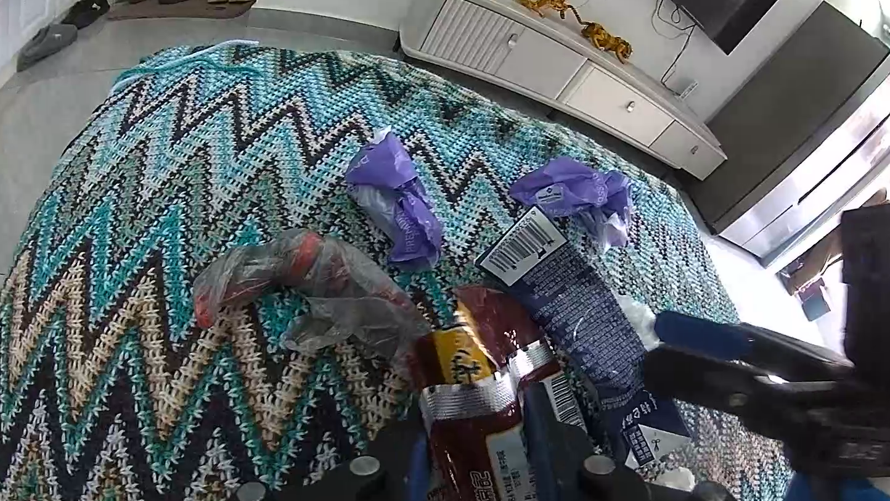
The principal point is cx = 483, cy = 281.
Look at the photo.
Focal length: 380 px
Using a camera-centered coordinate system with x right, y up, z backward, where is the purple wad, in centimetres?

[-3.8, 4.3, -17.0]

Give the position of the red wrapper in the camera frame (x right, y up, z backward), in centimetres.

[0.0, -3.5, -10.1]

